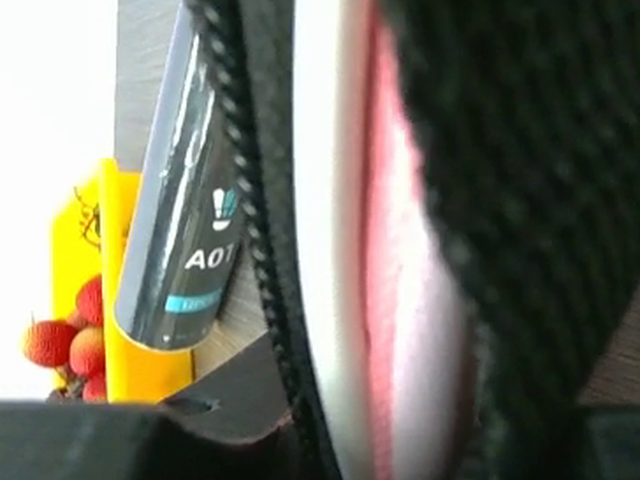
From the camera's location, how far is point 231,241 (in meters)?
0.416

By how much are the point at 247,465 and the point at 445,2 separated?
4.0 cm

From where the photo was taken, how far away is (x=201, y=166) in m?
0.375

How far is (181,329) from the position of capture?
1.481ft

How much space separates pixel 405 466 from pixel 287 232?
0.077ft

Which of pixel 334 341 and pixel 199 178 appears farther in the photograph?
pixel 199 178

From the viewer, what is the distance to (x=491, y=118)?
2.01 inches

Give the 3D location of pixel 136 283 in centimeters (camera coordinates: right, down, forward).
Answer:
(-11.2, 2.7, 44.1)

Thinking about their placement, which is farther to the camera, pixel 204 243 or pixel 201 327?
pixel 201 327

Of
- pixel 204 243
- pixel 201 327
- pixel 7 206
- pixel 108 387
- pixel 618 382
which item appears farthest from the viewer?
pixel 7 206

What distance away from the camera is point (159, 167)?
39.8 centimetres

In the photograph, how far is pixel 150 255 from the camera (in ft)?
1.392

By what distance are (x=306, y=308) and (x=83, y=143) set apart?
80.3cm

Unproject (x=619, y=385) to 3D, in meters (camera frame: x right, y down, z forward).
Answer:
(0.088, 0.043, 0.195)

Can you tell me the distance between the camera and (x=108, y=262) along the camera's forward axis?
0.501m

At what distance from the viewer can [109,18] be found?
801mm

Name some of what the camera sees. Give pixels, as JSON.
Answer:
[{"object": "mesh strap", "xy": [547, 109]}]

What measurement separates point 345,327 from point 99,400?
19.89 inches
